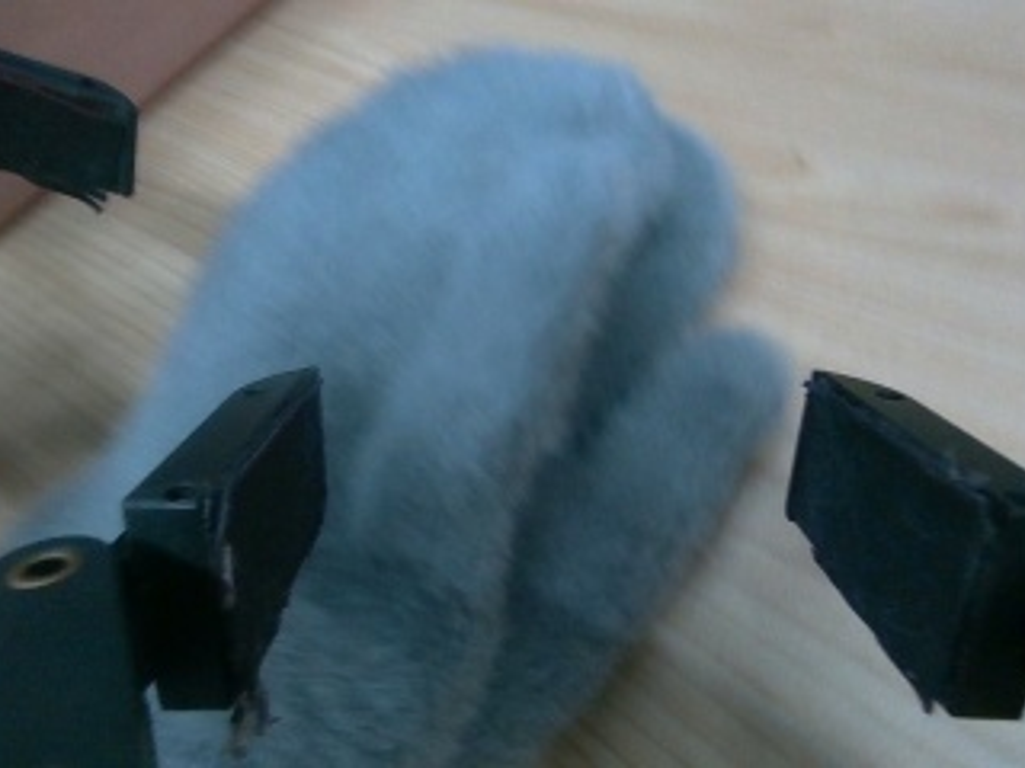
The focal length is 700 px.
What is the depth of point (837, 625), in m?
0.139
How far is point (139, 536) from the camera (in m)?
0.065
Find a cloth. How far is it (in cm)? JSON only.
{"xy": [472, 257], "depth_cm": 12.3}
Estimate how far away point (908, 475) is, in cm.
7.6
